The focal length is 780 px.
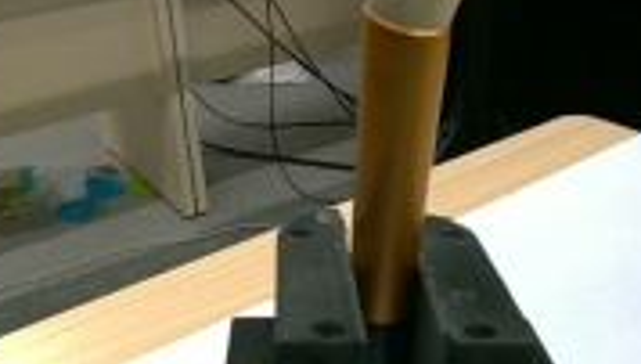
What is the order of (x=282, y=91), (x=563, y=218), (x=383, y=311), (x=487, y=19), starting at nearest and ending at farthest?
(x=383, y=311) → (x=563, y=218) → (x=487, y=19) → (x=282, y=91)

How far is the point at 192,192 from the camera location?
1.778 m

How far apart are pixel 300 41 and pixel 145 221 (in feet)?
1.810

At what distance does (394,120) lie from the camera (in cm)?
8.8

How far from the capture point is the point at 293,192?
1.889 meters

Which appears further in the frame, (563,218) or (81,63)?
(81,63)

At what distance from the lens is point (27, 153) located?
2.112 m

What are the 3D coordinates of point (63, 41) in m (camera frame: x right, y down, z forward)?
(-0.494, -0.269, 1.497)

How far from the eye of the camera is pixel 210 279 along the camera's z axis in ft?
1.653

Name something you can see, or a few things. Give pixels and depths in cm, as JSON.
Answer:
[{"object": "brush", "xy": [397, 135], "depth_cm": 8.9}]

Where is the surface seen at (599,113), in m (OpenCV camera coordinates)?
(0.477, -0.116, 1.352)

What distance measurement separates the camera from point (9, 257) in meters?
1.713

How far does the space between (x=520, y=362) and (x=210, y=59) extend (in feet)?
5.432

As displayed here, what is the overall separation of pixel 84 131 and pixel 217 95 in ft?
1.417

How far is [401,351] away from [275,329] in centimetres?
2.6

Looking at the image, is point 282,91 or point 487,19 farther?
point 282,91

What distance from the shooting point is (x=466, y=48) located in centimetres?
149.2

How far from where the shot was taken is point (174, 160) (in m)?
1.768
